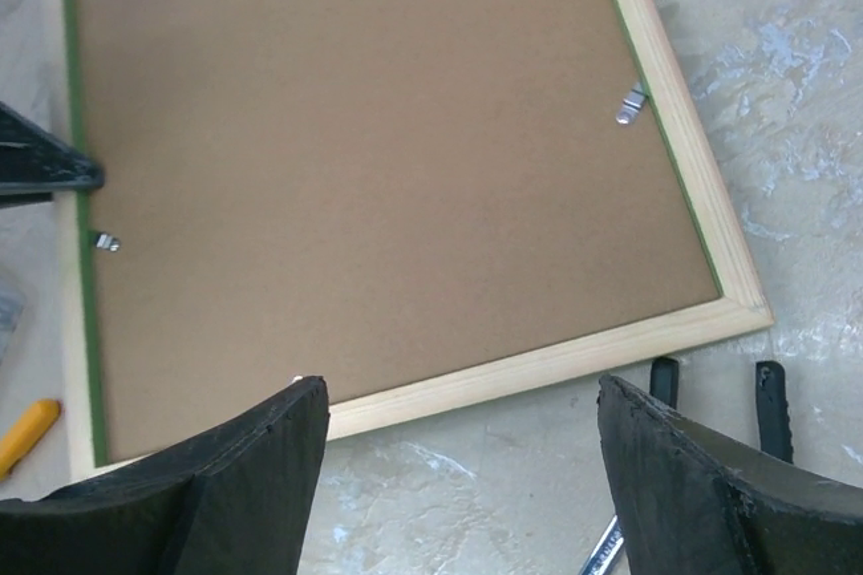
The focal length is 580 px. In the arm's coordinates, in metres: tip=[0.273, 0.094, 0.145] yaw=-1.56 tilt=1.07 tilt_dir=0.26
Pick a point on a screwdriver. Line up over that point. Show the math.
Screwdriver: pixel (20, 440)
Where the gripper would land: (579, 396)
Gap right in the picture: about -0.391 m
Gap up in the picture: about -0.027 m
Picture right, in the arm's axes = (cos(yaw), sin(yaw)) = (cos(-1.56), sin(-1.56)) = (0.011, -1.000)
Picture up, in the arm's axes = (-sin(yaw), cos(yaw)) = (1.000, 0.011)
Move = gap right * picture right + gap up * picture up = -0.391 * (0.011, -1.000) + (-0.027) * (1.000, 0.011) = (-0.031, 0.391) m
New position = tip + move = (0.273, 0.094) + (-0.031, 0.391) = (0.242, 0.485) m
Length of the move = sqrt((-0.031)^2 + 0.391^2) = 0.392 m
Lined up before moving (within 0.02 m)? 0.392 >= 0.02, so no
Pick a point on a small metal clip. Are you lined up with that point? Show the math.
Small metal clip: pixel (633, 101)
Where the gripper would land: (579, 396)
Gap right in the picture: about 0.034 m
Gap up in the picture: about 0.128 m
Picture right, in the arm's axes = (cos(yaw), sin(yaw)) = (cos(-1.56), sin(-1.56)) = (0.011, -1.000)
Picture up, in the arm's axes = (-sin(yaw), cos(yaw)) = (1.000, 0.011)
Move = gap right * picture right + gap up * picture up = 0.034 * (0.011, -1.000) + 0.128 * (1.000, 0.011) = (0.128, -0.033) m
New position = tip + move = (0.273, 0.094) + (0.128, -0.033) = (0.401, 0.061) m
Length of the move = sqrt(0.128^2 + (-0.033)^2) = 0.132 m
Lined up (within 0.02 m)? 0.132 >= 0.02, so no
